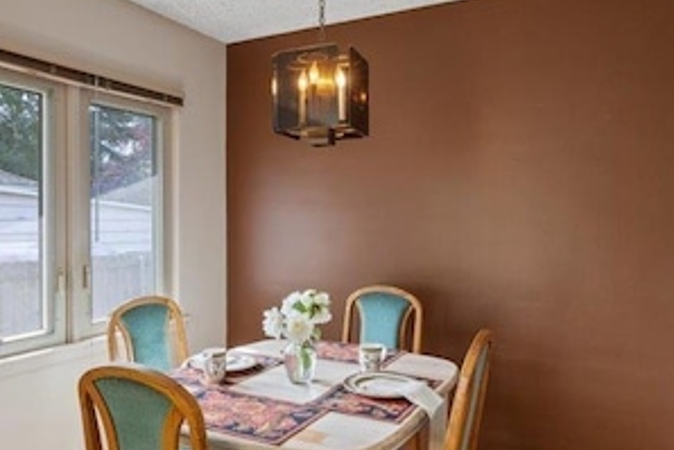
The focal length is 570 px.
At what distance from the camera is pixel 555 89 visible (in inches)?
111

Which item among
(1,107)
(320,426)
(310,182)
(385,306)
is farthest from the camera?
(310,182)

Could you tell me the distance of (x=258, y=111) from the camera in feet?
11.8

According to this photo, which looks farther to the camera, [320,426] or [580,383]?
[580,383]

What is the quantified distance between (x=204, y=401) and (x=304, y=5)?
2.17m

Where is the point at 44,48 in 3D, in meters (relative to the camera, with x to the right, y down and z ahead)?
(-1.31, -0.78, 2.47)

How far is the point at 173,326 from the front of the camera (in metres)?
2.59

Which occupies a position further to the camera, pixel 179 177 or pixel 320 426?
pixel 179 177

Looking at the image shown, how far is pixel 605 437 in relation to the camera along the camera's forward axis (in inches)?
107

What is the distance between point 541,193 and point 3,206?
2468 mm

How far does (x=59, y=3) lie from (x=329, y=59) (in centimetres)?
146

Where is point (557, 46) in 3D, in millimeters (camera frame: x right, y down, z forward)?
(1048, -857, 2815)

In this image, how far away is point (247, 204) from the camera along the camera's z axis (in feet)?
12.0

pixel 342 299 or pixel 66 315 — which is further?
pixel 342 299

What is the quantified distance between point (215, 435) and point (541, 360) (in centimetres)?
182

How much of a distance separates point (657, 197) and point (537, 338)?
84 centimetres

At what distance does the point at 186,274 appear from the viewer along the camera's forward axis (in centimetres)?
337

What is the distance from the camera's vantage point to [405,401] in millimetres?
1884

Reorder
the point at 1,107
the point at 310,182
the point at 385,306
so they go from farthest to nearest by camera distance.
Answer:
1. the point at 310,182
2. the point at 385,306
3. the point at 1,107

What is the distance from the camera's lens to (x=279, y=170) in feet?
11.6

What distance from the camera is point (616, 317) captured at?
8.88ft

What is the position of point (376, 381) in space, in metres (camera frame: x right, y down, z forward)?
(0.13, 0.56, 2.05)

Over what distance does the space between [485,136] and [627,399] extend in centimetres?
140
